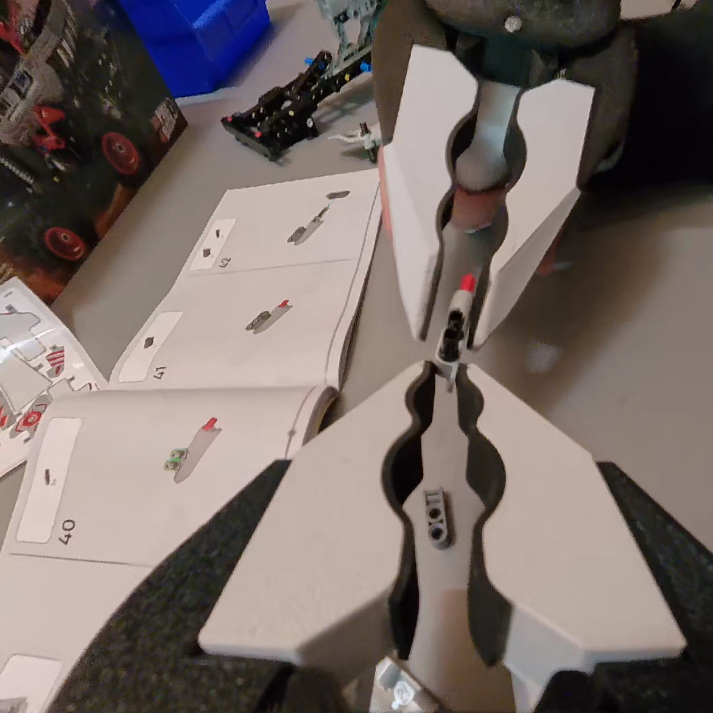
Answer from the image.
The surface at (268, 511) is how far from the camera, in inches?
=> 3.4 in
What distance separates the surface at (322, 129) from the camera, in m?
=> 0.436 m
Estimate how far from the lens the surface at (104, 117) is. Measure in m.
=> 0.425 m
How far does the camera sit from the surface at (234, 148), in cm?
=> 45.5 cm
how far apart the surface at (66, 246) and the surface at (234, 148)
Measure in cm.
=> 15.3 cm
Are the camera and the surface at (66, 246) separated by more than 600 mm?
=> No
